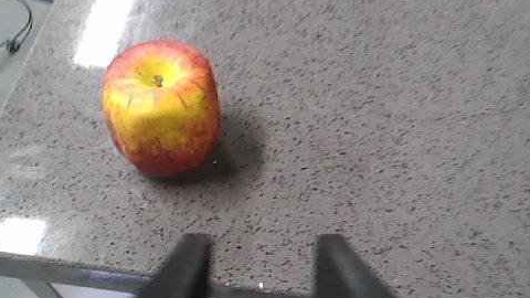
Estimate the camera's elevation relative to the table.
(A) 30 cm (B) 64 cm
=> A
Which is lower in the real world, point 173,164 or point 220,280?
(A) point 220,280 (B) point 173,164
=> A
